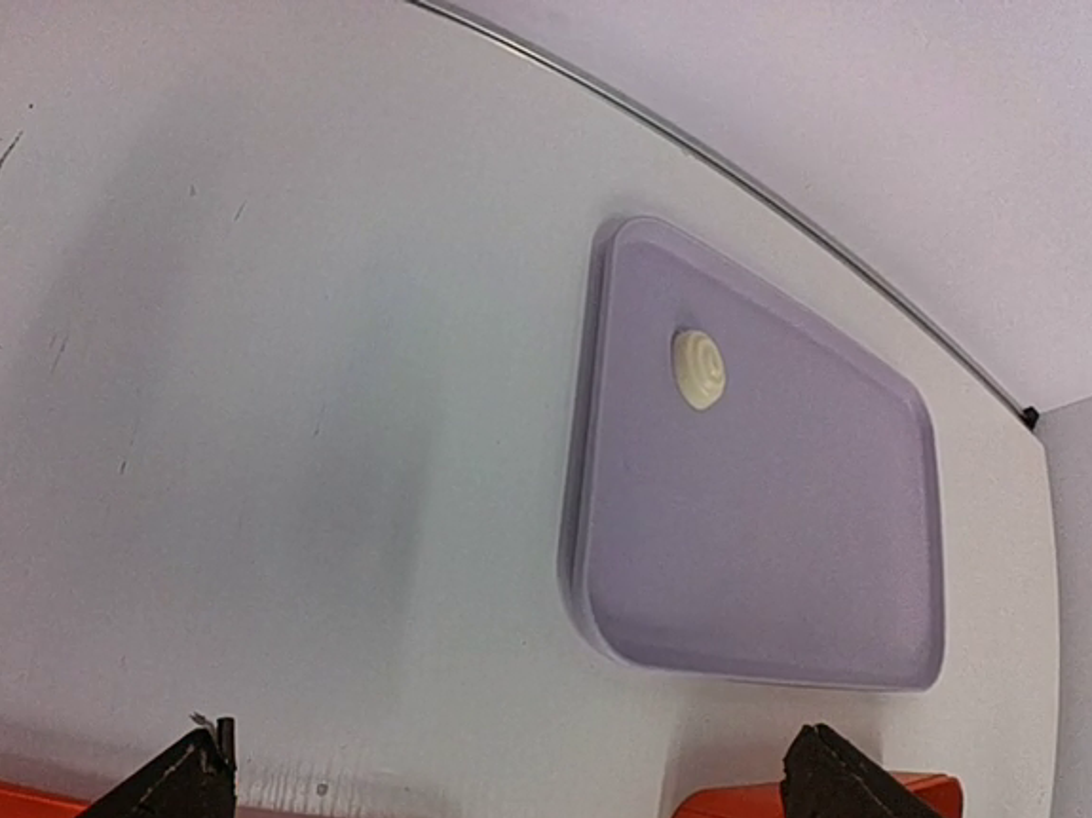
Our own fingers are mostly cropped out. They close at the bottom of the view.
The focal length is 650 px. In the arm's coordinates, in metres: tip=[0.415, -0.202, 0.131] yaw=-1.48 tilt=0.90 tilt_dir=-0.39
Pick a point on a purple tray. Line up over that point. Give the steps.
Purple tray: at (758, 532)
Spot straight below the gripper: (318, 709)
Offset right in the picture ~ 0.209 m
Offset up in the picture ~ 0.077 m
Picture right, in the arm's axes = (cos(yaw), sin(yaw)) = (cos(-1.48), sin(-1.48)) = (0.091, -0.996)
Picture up, in the arm's axes = (-sin(yaw), cos(yaw)) = (0.996, 0.091)
Move = offset right * picture right + offset up * picture up = 0.209 * (0.091, -0.996) + 0.077 * (0.996, 0.091) = (0.096, -0.201) m
New position = tip + move = (0.415, -0.202) + (0.096, -0.201) = (0.511, -0.403) m
Length of the move = sqrt(0.096**2 + (-0.201)**2) = 0.223 m
Lined up before moving (within 0.02 m)? 0.223 >= 0.02, so no
